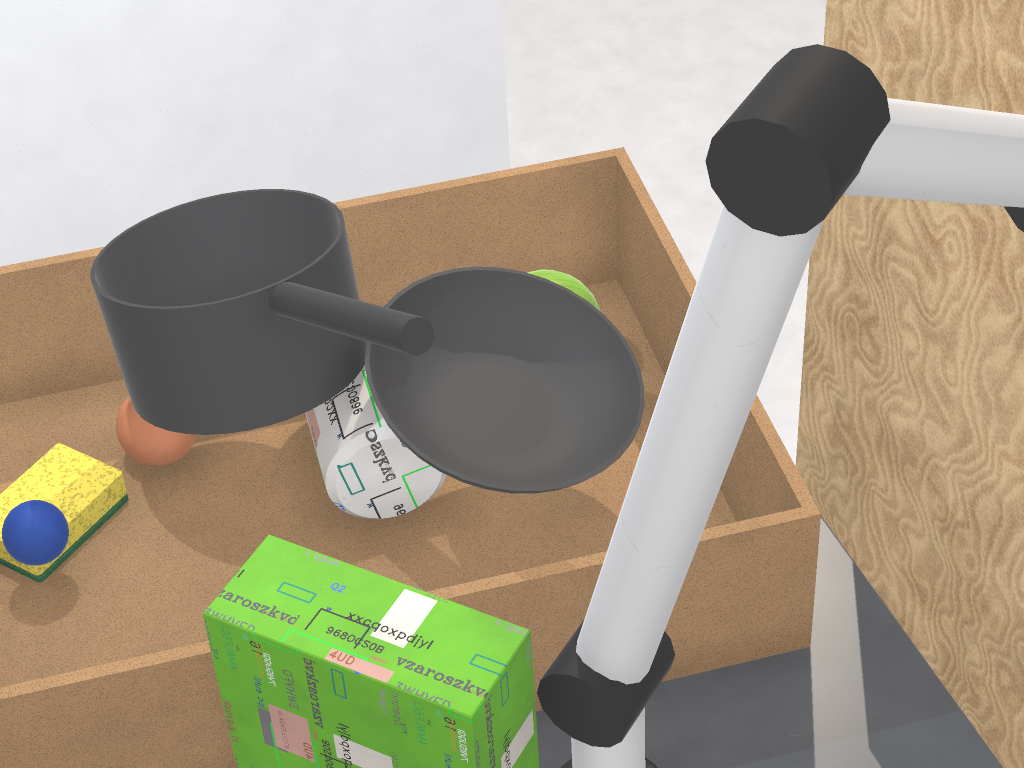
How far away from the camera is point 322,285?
4.193ft

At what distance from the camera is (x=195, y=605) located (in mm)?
1318

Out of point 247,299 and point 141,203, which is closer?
point 247,299

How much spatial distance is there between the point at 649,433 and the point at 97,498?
55.8 centimetres

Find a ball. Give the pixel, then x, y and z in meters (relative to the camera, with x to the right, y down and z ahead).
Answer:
[35,532], at (-0.307, 0.096, 1.285)

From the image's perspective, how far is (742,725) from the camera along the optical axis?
1.227m

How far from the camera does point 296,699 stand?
41.40 inches

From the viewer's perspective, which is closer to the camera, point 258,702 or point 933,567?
point 258,702

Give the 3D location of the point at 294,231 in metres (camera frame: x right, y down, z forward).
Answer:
(-0.151, -0.106, 1.389)

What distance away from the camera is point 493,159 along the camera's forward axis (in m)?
1.870

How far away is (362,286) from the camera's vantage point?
1494mm

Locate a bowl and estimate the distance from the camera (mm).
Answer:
(509,382), 1369 mm

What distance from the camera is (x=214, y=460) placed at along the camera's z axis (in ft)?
4.665

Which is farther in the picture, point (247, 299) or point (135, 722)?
point (247, 299)

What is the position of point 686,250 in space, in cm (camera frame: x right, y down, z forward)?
(26.6, -20.3, 304.2)

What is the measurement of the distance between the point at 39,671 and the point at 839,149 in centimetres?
72.5

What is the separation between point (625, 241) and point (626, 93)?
191.0cm

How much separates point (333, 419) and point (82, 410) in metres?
0.235

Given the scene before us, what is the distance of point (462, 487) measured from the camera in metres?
1.390
